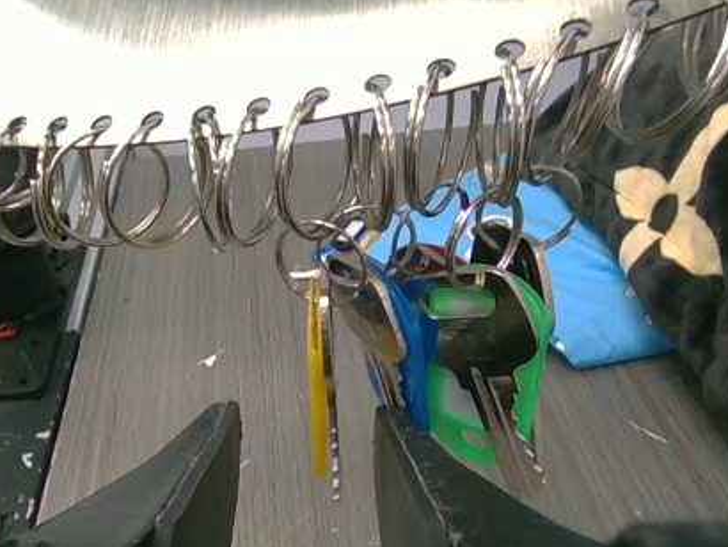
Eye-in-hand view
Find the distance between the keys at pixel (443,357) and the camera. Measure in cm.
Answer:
Roughly 13.2 cm from the viewpoint.
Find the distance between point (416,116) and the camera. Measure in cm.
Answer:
Roughly 10.1 cm from the viewpoint.
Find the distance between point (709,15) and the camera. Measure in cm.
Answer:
Roughly 10.4 cm from the viewpoint.
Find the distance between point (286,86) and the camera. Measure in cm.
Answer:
Roughly 11.1 cm from the viewpoint.
